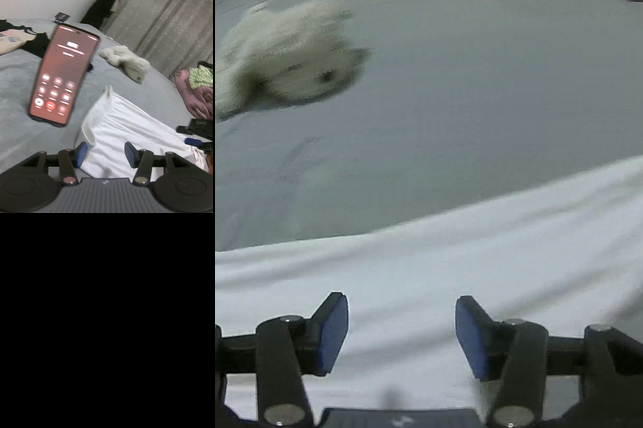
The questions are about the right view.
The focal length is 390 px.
Input: What's the camera depth reading for the white plush toy near (287, 54)?
A: 76 millimetres B: 405 millimetres C: 133 millimetres D: 232 millimetres
Output: B
Input: What's the z-distance of the bed near (502, 69) from the camera?
A: 431 millimetres B: 909 millimetres
Output: A
Input: How far into the scene is point (309, 180), counting from the camera?
A: 334 millimetres B: 489 millimetres C: 715 millimetres D: 1045 millimetres
Output: A
Input: State how much farther from the camera point (421, 203) is than the white garment near (450, 259).
A: 40 millimetres B: 9 millimetres C: 19 millimetres D: 83 millimetres
Output: A
Input: distance from camera to point (386, 40)?
A: 362 millimetres B: 240 millimetres C: 547 millimetres
Output: C
Input: How big is the depth gap between point (237, 85) and point (466, 208)?
A: 326 millimetres B: 677 millimetres C: 76 millimetres D: 157 millimetres
Output: D
Input: What distance is point (262, 283) from the camera at?
A: 261 millimetres B: 178 millimetres
Output: A
Input: From where this photo was taken, how far away is point (485, 3)?
A: 626 millimetres B: 1145 millimetres
Output: A
